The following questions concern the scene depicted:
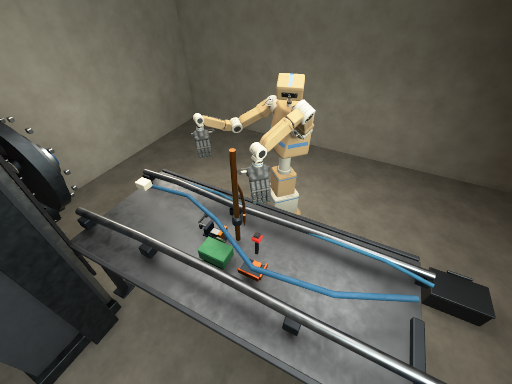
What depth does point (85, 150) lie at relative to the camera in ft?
10.857

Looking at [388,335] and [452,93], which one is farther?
[452,93]

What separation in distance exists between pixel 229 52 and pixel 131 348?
4130mm

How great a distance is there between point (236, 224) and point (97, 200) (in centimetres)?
254.0

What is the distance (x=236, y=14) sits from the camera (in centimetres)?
358.9

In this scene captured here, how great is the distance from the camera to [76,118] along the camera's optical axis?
3.087m

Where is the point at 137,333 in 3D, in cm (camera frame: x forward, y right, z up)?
(201.6, -98.6, -117.8)

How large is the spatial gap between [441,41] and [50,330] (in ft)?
15.087

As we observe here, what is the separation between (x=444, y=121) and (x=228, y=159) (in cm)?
307.8

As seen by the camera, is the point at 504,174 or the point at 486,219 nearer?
the point at 486,219

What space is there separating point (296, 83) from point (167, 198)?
1390mm

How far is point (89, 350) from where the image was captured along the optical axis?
1.921 m

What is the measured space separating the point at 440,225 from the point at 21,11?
5.034 m

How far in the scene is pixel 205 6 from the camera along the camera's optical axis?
3.718 m

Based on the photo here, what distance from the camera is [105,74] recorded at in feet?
10.651

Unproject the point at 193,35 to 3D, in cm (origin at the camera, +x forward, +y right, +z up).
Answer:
(408.4, -105.4, 263.9)

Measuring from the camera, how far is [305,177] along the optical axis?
3611 millimetres

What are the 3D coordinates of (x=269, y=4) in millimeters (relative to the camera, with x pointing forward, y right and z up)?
(3326, 185, 2575)

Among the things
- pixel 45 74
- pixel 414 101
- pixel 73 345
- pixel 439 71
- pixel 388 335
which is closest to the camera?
pixel 388 335

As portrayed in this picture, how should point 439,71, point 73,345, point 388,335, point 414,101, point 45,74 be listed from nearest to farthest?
point 388,335
point 73,345
point 45,74
point 439,71
point 414,101

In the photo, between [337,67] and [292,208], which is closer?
[292,208]

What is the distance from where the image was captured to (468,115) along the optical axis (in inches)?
121.30

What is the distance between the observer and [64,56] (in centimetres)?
277.7
